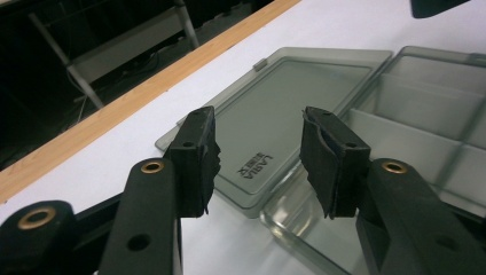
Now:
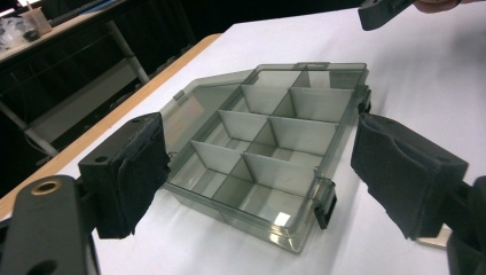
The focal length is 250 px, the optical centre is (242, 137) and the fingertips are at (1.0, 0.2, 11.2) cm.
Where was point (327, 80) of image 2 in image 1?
out of view
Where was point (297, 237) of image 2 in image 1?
out of view
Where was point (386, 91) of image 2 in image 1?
out of view
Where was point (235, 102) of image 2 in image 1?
[364, 97]
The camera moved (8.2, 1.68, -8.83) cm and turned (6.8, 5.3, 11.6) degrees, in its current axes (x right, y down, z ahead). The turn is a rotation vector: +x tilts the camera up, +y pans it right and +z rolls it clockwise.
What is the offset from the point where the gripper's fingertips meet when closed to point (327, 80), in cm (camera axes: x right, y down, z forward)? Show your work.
Same point in image 1: out of view, so can't triangulate
Depth ≈ 28.7 cm
Right of the camera = (x - centre x) · depth / focal length = (327 - 242) · 28.7 / 250 = 9.8 cm
Down from the camera = (y - centre y) · depth / focal length = (80 - 137) · 28.7 / 250 = -6.5 cm
From the fingertips = (right, down, depth) - fingertips = (9.8, -6.5, 28.7) - (1.0, 0.2, 11.2) = (8.8, -6.7, 17.5) cm
Would closing now pinch that exact spot? no
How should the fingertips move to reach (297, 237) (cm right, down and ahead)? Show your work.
Same point in image 1: out of view, so can't triangulate
Depth ≈ 15.9 cm
Right of the camera = (x - centre x) · depth / focal length = (297 - 242) · 15.9 / 250 = 3.5 cm
Down from the camera = (y - centre y) · depth / focal length = (237 - 137) · 15.9 / 250 = 6.4 cm
From the fingertips = (right, down, depth) - fingertips = (3.5, 6.4, 15.9) - (1.0, 0.2, 11.2) = (2.5, 6.2, 4.7) cm
Would closing now pinch that exact spot? no
